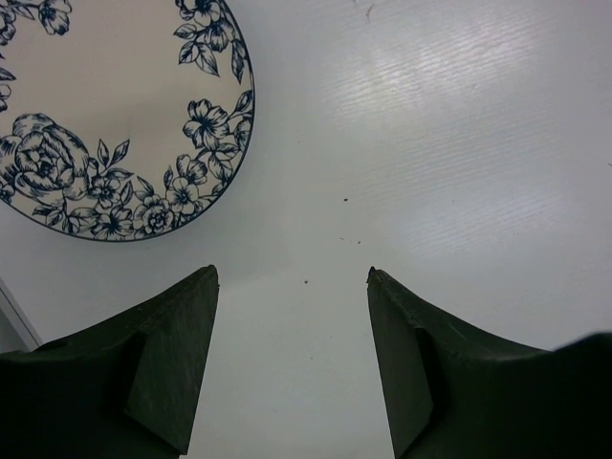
Horizontally, the blue floral plate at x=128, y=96 is offset from the gripper to the left.
The blue floral plate is at a depth of 274mm.
